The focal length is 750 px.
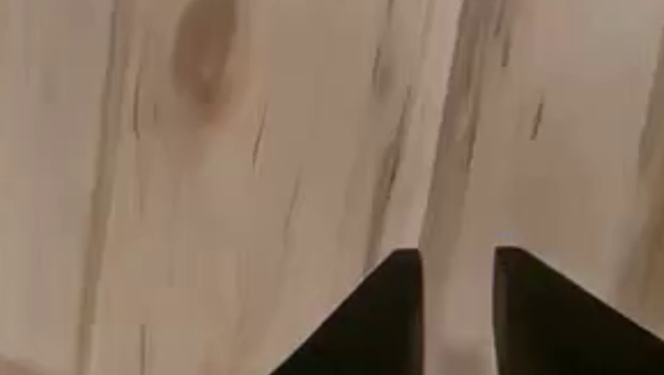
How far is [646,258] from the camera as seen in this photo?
150 millimetres

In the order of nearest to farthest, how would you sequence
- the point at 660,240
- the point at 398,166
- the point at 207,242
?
the point at 660,240 < the point at 398,166 < the point at 207,242

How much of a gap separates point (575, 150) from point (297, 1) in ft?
0.242

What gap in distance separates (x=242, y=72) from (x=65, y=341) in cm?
9.3

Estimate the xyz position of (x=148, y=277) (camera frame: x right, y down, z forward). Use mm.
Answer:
(-48, 23, 201)

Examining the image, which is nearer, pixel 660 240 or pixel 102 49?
pixel 660 240

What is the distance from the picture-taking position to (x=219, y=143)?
189mm

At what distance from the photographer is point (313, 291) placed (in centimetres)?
18.2

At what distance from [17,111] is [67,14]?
1.23 inches

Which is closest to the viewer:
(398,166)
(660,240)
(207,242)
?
(660,240)

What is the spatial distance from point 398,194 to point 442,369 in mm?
41

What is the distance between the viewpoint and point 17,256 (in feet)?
0.718

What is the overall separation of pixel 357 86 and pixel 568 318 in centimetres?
10.4

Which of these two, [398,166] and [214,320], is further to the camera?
[214,320]

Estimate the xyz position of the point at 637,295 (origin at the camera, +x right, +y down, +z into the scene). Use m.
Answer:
(0.064, 0.023, 0.152)

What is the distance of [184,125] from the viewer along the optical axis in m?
0.193

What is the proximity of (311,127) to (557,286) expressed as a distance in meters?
0.099

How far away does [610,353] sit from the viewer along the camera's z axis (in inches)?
2.77

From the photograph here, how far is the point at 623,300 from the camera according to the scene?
153 mm

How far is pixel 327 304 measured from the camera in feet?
0.596

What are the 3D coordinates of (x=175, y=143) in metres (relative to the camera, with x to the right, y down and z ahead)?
(-0.039, -0.011, 0.194)

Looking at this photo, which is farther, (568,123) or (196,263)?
(196,263)

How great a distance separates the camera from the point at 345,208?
0.177m
